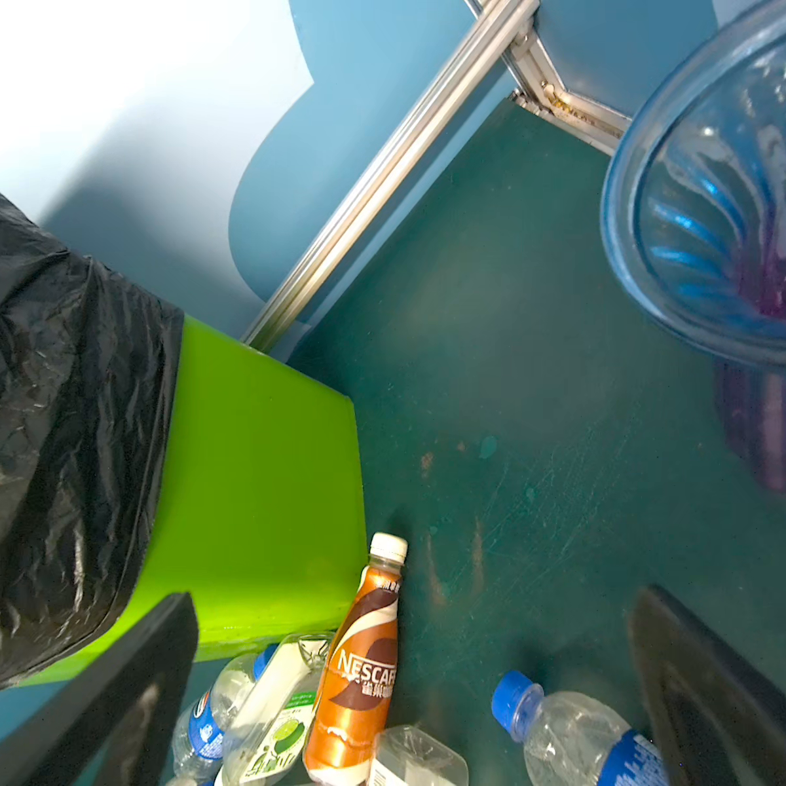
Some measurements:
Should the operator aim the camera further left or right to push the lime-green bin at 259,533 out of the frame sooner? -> right
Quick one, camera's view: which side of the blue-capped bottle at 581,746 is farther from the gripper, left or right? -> right
